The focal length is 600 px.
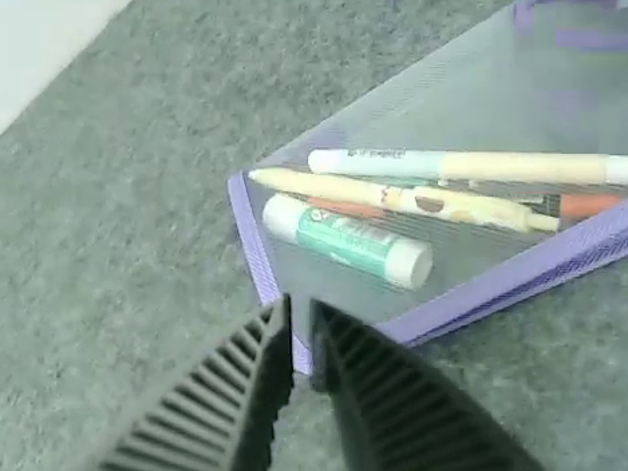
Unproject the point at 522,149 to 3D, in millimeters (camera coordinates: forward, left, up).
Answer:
(269, -94, 39)

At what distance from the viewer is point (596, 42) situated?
0.923 ft

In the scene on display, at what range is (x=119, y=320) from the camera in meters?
0.320

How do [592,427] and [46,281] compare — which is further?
[46,281]

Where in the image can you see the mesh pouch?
(557, 83)

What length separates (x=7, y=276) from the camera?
37.8 cm

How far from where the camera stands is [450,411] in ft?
0.313

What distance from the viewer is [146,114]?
0.406 metres

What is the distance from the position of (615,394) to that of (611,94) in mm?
135

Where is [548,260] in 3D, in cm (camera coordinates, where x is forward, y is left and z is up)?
(22.5, -8.8, -0.9)

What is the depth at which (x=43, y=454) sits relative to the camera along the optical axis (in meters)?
0.297

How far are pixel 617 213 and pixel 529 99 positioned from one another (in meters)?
0.082

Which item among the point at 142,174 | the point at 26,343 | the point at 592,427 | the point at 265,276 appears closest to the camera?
the point at 592,427

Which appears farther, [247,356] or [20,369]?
[20,369]

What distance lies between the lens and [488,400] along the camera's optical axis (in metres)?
0.222

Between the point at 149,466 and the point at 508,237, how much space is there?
196mm

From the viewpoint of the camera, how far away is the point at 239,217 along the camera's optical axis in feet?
1.016

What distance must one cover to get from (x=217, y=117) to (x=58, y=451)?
0.201 metres
